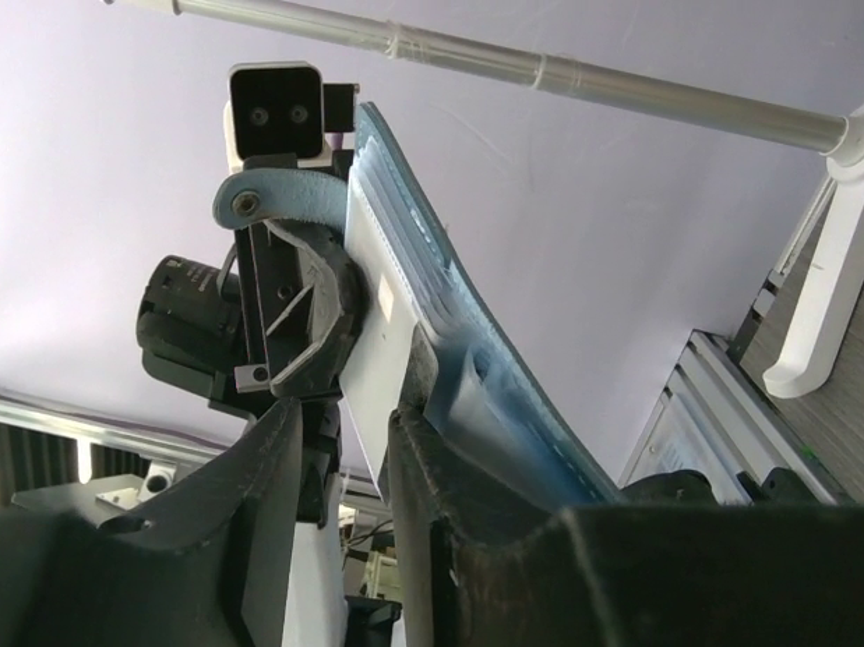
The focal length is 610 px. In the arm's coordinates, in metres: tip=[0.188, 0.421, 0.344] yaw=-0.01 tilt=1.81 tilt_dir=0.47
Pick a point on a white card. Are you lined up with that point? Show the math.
White card: at (373, 336)
Going straight down, the gripper lands: right of the picture
Error right in the picture ≈ 0.025 m (measured in the arm's xy plane; from this camera angle, the point appears left of the landing spot)
Error up in the picture ≈ 0.015 m
Picture right, in the arm's axes = (cos(yaw), sin(yaw)) = (cos(-0.01), sin(-0.01)) = (1.000, -0.010)
Picture up, in the arm's axes = (-sin(yaw), cos(yaw)) = (0.010, 1.000)
Move = error right × picture right + error up × picture up = 0.025 × (1.000, -0.010) + 0.015 × (0.010, 1.000) = (0.025, 0.015) m
New position = tip + move = (0.188, 0.421) + (0.025, 0.015) = (0.213, 0.436) m
Length of the move = √(0.025² + 0.015²) = 0.029 m
Lined up (within 0.02 m)? 0.029 ≥ 0.02, so no
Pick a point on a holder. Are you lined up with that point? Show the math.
Holder: at (466, 321)
Going straight down, the gripper lands: right of the picture
Error right in the picture ≈ 0.023 m (measured in the arm's xy plane; from this camera angle, the point appears left of the landing spot)
Error up in the picture ≈ -0.027 m
Picture right, in the arm's axes = (cos(yaw), sin(yaw)) = (cos(-0.01), sin(-0.01)) = (1.000, -0.010)
Picture up, in the arm's axes = (-sin(yaw), cos(yaw)) = (0.010, 1.000)
Move = error right × picture right + error up × picture up = 0.023 × (1.000, -0.010) + (-0.027) × (0.010, 1.000) = (0.023, -0.027) m
New position = tip + move = (0.188, 0.421) + (0.023, -0.027) = (0.211, 0.394) m
Length of the move = √(0.023² + (-0.027)²) = 0.035 m
Lined up (within 0.02 m)? 0.035 ≥ 0.02, so no
